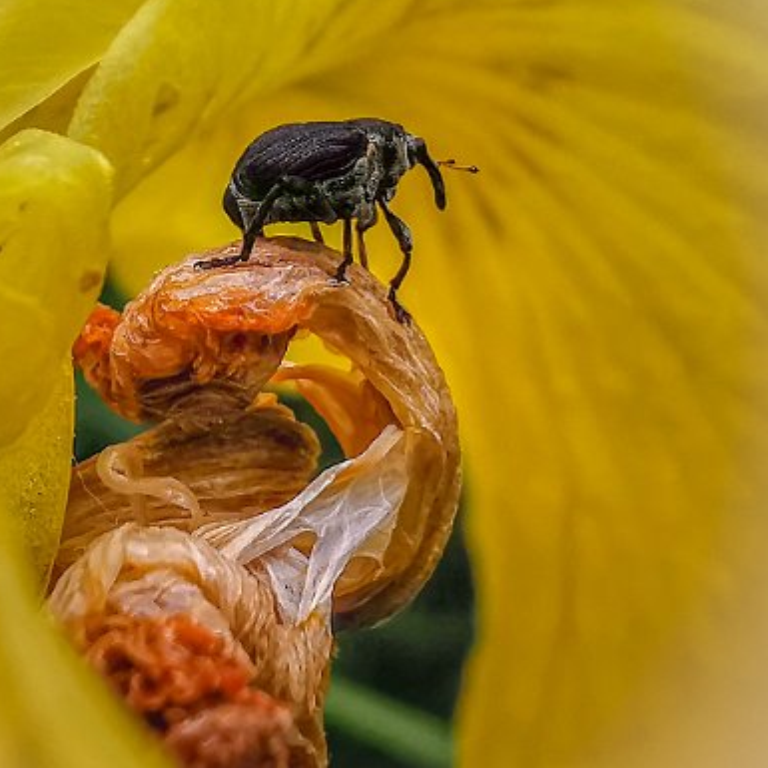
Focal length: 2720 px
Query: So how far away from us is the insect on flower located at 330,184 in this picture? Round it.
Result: 2 inches
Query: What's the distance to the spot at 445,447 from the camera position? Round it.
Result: 2 inches
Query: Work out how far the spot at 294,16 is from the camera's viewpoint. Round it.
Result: 2 inches
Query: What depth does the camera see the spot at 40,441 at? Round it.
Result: 2 inches
